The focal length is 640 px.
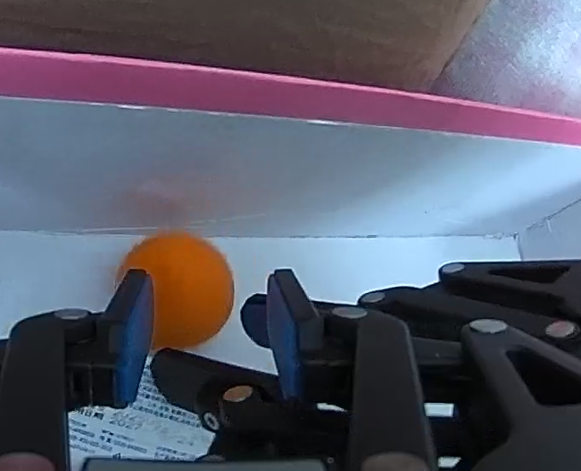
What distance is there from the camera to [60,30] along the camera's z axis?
5.07 inches

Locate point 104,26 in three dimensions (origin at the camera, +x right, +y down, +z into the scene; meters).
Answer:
(-0.041, -0.046, 0.132)

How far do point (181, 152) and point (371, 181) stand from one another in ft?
0.240

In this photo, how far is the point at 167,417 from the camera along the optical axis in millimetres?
193

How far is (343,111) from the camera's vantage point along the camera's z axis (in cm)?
16.6

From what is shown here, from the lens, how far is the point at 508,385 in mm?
83

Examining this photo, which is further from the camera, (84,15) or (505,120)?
(505,120)

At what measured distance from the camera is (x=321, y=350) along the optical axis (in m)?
0.115

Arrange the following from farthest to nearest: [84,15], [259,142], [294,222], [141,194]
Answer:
1. [294,222]
2. [141,194]
3. [259,142]
4. [84,15]

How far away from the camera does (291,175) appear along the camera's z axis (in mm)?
199

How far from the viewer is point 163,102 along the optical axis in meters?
0.146

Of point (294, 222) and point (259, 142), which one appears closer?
point (259, 142)

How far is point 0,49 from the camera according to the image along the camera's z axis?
0.117m

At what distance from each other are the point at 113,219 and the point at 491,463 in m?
0.174

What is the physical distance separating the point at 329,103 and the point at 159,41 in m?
0.047

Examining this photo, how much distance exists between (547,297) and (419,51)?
0.268 feet

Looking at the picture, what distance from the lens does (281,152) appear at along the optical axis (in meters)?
0.182

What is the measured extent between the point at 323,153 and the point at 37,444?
0.136 metres

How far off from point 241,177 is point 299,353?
0.301 feet

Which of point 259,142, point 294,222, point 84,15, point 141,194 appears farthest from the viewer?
point 294,222

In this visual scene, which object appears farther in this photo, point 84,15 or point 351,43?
point 351,43

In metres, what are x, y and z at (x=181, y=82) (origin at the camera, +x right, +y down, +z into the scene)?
(-0.025, -0.035, 0.141)

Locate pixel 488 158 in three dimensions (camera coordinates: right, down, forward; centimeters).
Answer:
(7.0, -2.5, 21.5)
